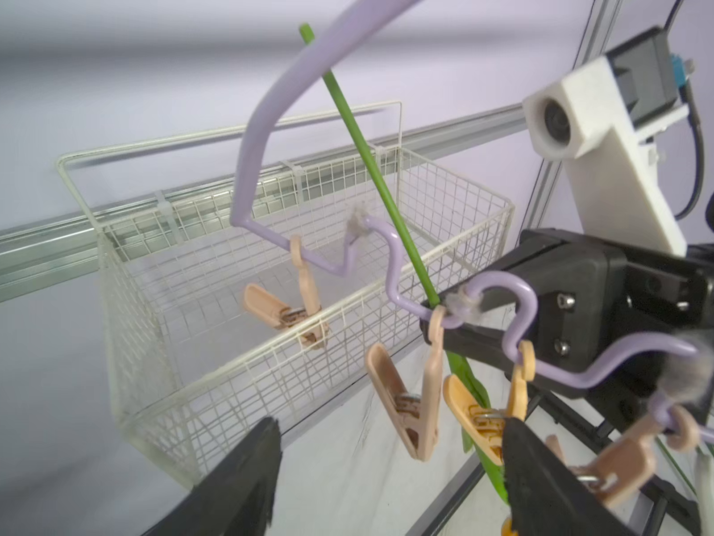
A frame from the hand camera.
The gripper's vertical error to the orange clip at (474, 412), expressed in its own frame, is 3.3 centimeters down.
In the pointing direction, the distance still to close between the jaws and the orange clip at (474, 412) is 3.4 centimeters.
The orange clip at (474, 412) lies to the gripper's right.
